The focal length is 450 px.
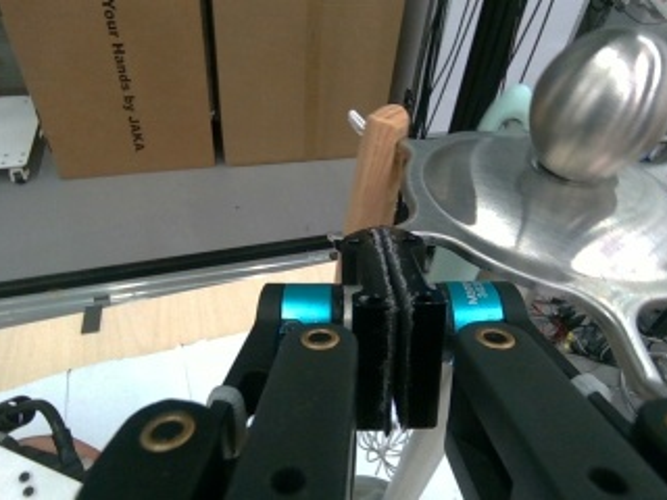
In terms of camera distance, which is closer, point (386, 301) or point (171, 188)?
point (386, 301)

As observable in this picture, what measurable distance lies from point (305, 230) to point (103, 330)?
114.5cm

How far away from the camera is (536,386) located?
61 millimetres

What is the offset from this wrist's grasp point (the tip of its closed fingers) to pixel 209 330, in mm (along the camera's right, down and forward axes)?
(-165, 93, 459)

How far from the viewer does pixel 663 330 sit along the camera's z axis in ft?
4.597

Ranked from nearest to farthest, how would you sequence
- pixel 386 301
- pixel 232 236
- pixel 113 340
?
1. pixel 386 301
2. pixel 113 340
3. pixel 232 236

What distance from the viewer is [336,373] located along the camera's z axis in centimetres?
6.4

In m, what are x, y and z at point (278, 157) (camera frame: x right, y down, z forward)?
(-0.242, -0.407, 1.986)

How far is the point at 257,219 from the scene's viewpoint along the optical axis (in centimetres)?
169.8

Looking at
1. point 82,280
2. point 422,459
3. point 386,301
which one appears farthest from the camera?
point 82,280

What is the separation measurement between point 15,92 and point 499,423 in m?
2.836

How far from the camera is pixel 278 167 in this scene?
1.965 m

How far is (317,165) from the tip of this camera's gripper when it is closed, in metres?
1.942

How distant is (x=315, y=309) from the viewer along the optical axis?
0.294 feet

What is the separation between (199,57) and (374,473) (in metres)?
1.602

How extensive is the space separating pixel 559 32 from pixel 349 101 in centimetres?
97.2

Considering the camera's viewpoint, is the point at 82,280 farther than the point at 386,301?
Yes

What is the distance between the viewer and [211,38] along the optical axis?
1.680 m

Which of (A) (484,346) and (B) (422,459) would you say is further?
(B) (422,459)

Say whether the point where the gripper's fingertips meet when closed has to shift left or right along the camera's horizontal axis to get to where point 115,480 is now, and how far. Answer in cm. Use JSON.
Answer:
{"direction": "left", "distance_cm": 3.2}

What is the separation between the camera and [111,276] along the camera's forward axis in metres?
1.413

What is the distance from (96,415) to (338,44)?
5.349 feet

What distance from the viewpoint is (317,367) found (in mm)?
65

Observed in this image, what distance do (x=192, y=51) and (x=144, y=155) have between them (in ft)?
1.503

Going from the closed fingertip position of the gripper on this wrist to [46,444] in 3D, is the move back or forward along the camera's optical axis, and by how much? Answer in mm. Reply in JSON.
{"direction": "forward", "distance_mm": 164}

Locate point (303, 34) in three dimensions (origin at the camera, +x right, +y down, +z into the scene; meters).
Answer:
(-0.113, -0.804, 1.680)

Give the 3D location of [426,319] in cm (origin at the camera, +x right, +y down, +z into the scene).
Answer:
(1.7, 1.3, 8.3)
